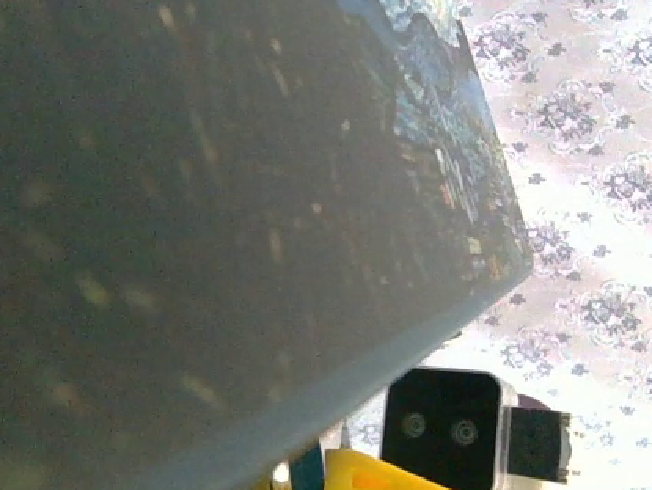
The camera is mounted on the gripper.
Q: Not the pixel distance, the real one: how far is the spot at 580,93 from the spot at 588,135? I need it in inches. Return JSON.
A: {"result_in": 1.5}
Q: What is the depth value of the spot at 553,121? I need it in inches. Return JSON.
A: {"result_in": 22.7}
Q: What's the depth of the spot at 580,93 in this frame? I need it in inches. Return JSON.
A: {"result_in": 22.3}
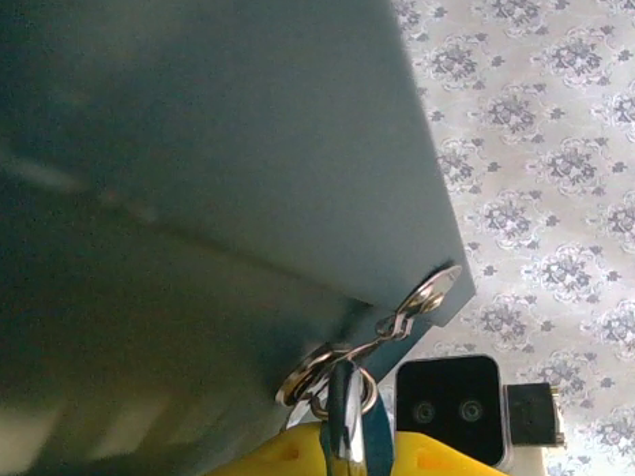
Q: Not the pixel distance, the real one: how far is the spot at 571,433 from the spot at 221,471? I need it in inches. Return JSON.
A: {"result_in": 22.8}
Q: What is the depth value of the spot at 571,433? I need it in inches. Return JSON.
A: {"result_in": 21.5}
Q: What's the depth of the spot at 602,253 in this frame? I need it in inches. Return JSON.
A: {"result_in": 21.3}
